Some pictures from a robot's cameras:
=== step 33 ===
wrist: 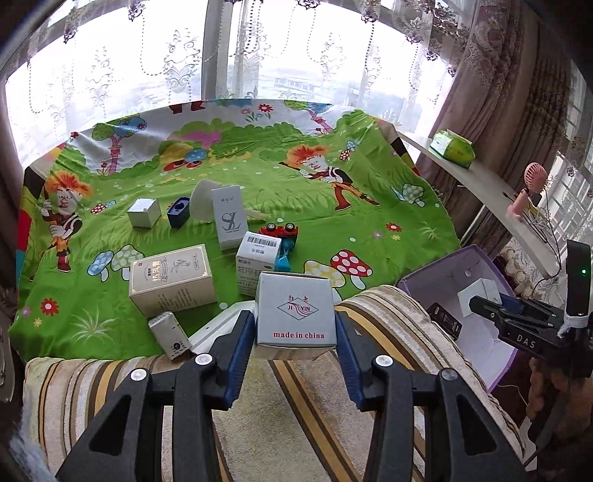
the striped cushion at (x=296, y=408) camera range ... 4.9 inches
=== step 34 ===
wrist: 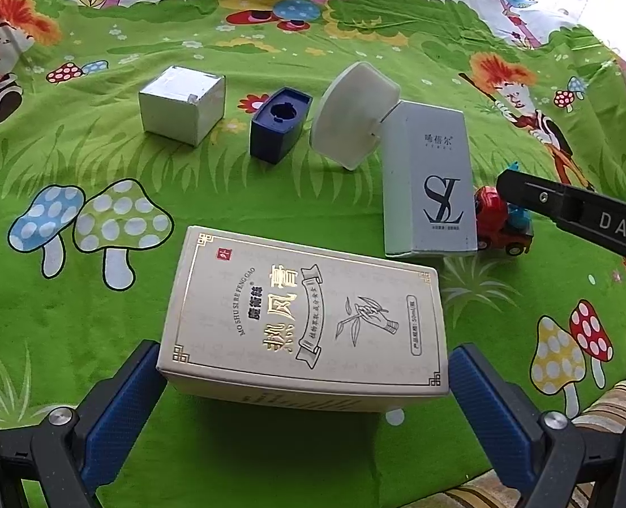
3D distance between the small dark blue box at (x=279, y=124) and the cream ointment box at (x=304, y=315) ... 5.4 inches
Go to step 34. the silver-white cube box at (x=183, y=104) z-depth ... 7.2 inches
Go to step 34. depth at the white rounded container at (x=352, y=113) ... 8.0 inches
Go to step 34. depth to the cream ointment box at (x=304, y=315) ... 4.3 inches
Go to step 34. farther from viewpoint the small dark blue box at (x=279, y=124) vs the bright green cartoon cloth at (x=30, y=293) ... the small dark blue box
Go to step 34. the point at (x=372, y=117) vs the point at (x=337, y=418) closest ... the point at (x=337, y=418)
